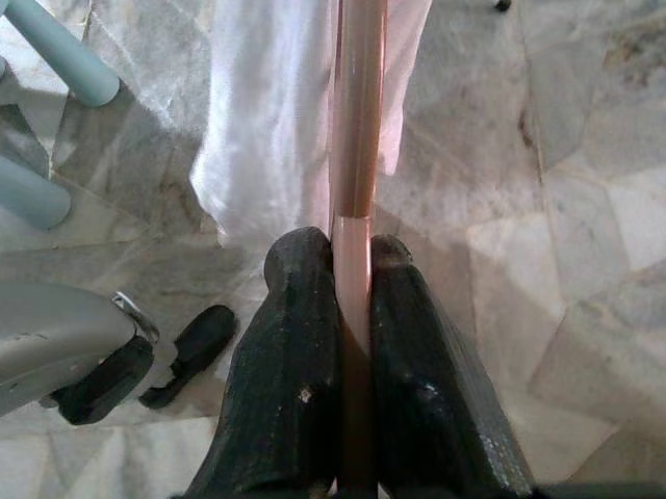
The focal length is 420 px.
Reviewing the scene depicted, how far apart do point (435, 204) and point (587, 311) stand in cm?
31.6

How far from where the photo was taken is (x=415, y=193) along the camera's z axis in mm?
774

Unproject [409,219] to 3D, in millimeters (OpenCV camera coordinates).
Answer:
(135, -45, 760)

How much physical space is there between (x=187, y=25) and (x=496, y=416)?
1.02 m

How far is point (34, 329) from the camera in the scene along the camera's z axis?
267 millimetres

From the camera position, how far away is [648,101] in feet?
2.75

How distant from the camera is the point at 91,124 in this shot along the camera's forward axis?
32.62 inches

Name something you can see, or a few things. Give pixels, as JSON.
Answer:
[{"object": "pink hanger", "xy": [357, 124]}]

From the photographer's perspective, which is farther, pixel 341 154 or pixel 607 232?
pixel 607 232

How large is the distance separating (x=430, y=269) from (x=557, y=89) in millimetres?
461

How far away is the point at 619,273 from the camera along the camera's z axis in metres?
0.74

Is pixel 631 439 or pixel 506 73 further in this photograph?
pixel 506 73

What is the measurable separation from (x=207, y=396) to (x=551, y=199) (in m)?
0.69

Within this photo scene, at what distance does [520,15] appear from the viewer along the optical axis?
0.89 meters

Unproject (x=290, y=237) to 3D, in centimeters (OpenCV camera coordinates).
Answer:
(-0.9, -0.2, 8.7)

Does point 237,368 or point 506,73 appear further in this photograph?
point 506,73

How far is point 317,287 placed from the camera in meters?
0.07

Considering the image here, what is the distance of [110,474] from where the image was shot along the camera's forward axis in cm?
66.2
